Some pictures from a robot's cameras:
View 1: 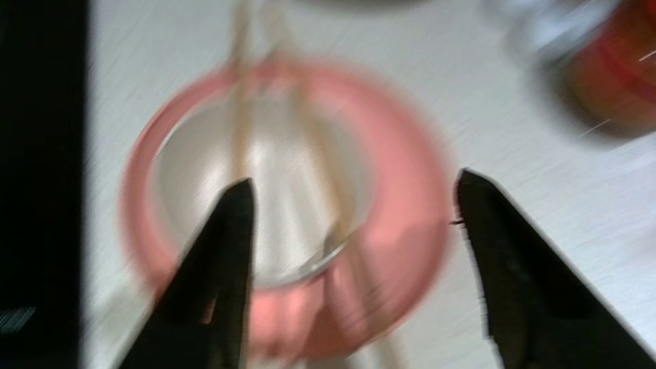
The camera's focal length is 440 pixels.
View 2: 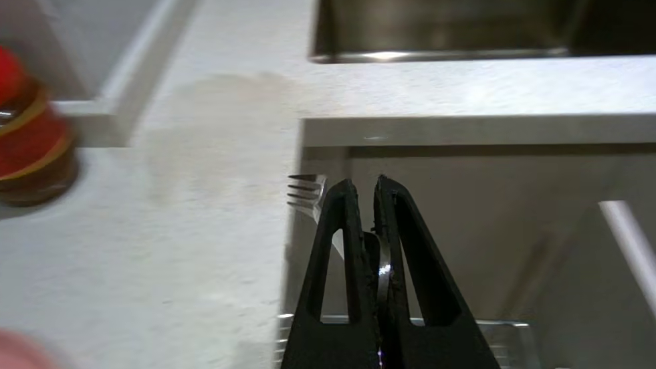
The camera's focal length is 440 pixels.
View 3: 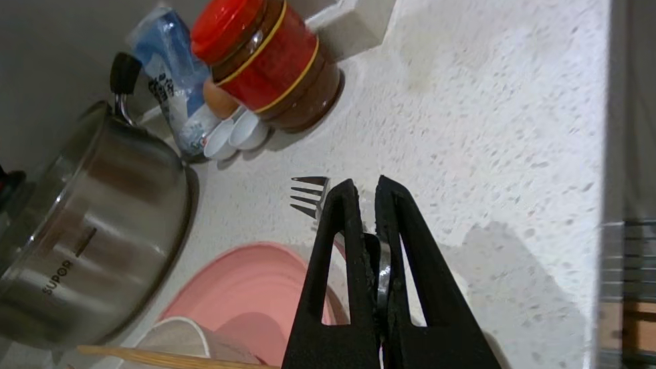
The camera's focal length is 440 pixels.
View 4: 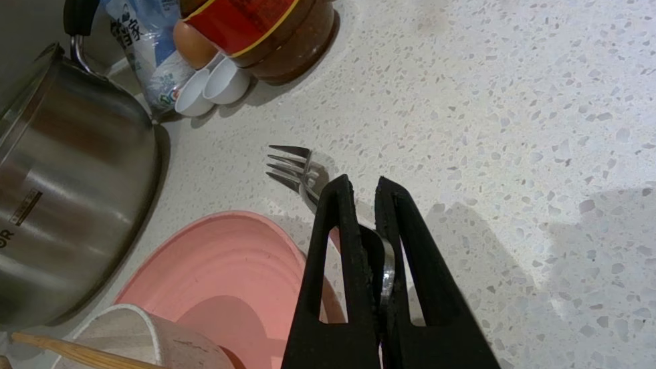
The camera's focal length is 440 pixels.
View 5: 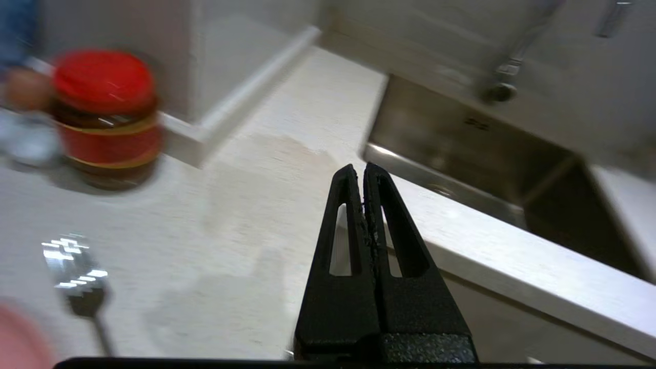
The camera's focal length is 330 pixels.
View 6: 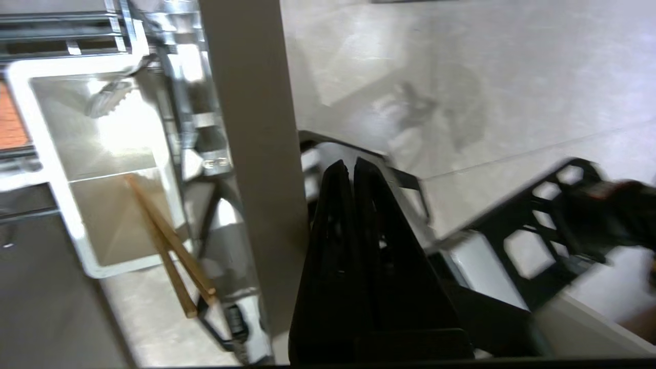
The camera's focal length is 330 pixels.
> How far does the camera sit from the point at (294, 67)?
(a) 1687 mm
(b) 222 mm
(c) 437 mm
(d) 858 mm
(d) 858 mm
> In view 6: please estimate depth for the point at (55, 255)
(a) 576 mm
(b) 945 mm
(a) 576 mm
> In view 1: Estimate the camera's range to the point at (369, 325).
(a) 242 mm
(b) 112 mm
(a) 242 mm
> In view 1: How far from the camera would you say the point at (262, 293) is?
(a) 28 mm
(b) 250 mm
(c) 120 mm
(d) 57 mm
(b) 250 mm
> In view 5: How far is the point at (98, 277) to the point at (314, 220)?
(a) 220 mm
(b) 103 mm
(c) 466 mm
(a) 220 mm
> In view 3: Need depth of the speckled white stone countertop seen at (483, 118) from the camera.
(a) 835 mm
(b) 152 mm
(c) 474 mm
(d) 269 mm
(d) 269 mm
